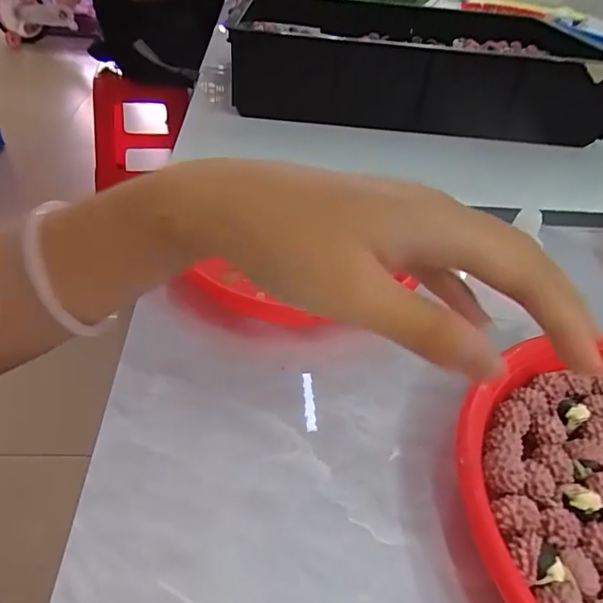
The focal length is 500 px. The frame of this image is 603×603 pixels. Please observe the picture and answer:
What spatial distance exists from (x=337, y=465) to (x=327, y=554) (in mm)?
44

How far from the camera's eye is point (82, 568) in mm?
209

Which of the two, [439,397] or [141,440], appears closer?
[141,440]

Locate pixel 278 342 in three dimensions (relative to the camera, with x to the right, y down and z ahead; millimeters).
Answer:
(-15, 26, 321)

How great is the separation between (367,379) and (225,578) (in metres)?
0.136

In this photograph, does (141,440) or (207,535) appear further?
(141,440)

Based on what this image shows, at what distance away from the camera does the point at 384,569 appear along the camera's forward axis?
0.735ft

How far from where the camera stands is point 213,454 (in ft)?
0.835

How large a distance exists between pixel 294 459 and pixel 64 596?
0.114m

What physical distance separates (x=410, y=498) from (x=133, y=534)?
13.1 centimetres

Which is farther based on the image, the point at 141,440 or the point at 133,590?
the point at 141,440

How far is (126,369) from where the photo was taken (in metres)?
0.292

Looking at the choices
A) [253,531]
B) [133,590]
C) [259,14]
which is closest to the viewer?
[133,590]

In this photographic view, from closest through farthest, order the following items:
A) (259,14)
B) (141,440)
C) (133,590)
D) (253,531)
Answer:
(133,590)
(253,531)
(141,440)
(259,14)

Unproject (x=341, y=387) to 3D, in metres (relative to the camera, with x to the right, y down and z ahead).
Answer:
(0.024, 0.051, 0.298)

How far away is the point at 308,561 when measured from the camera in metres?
0.222

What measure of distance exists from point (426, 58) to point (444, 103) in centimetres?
7.2

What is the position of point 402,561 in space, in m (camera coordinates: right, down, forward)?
(0.044, 0.115, 0.228)

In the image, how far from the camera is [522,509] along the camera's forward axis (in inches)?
8.88

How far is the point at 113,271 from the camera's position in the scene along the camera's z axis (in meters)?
0.205

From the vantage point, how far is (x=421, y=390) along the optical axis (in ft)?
1.010

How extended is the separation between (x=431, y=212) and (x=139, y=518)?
0.185 metres

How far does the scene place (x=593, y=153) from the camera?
642mm
